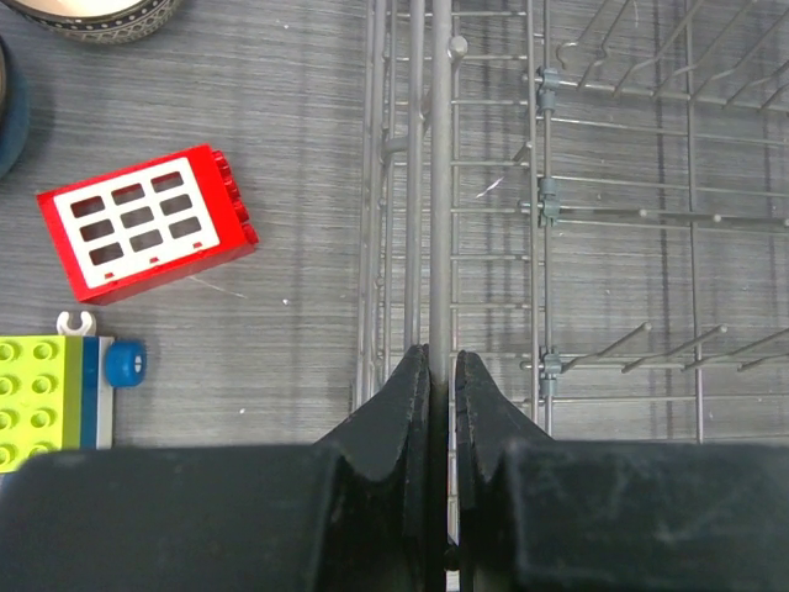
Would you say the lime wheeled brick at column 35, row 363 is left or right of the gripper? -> Left
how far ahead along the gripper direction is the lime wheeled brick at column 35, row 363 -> ~5.6 centimetres
